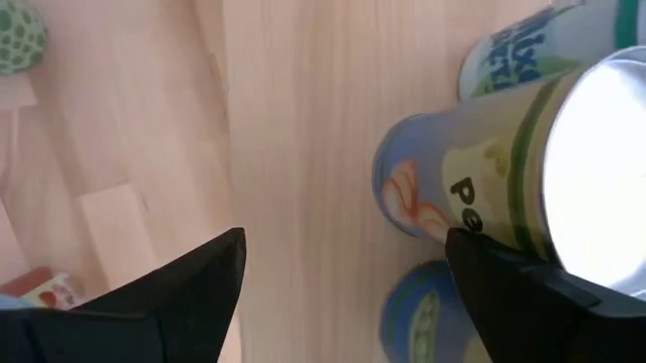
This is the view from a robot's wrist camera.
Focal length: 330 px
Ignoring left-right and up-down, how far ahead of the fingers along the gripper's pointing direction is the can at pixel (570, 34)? 37 millimetres
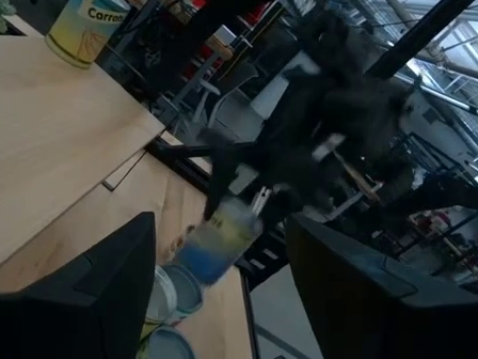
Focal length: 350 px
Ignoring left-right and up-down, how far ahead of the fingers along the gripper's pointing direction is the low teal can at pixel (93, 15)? 360 millimetres
